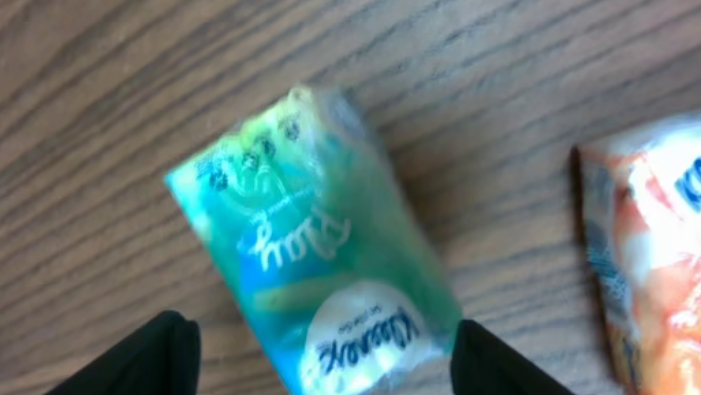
Query: Depth of the point at column 685, row 69 from the viewer, in cm?
Result: approx. 11.7 cm
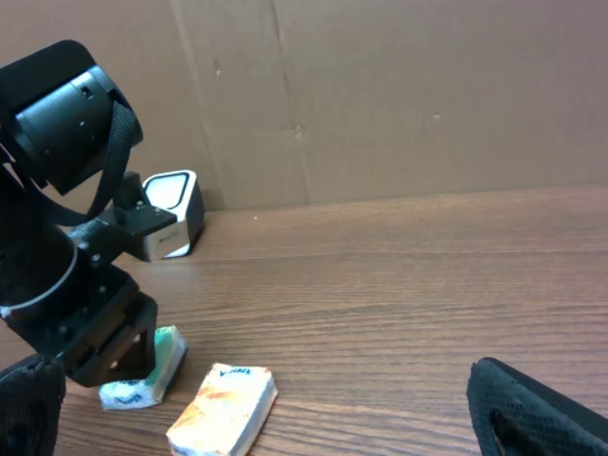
Query: Depth of the point at column 104, row 153 from the viewer, in cm?
Result: approx. 21.9 cm
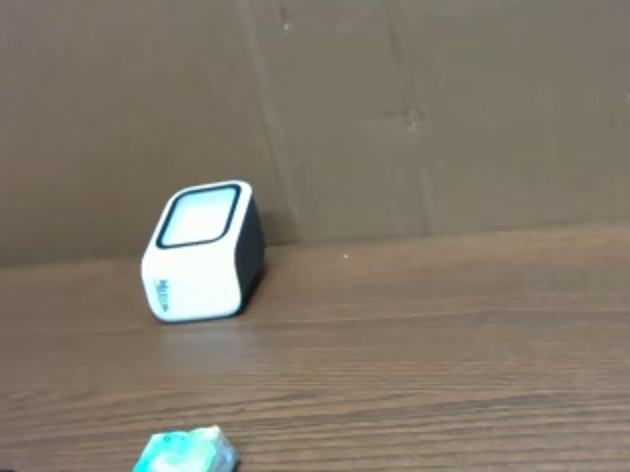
Query: Depth of the point at column 371, row 417 from the viewer, in cm?
Result: approx. 40.4 cm
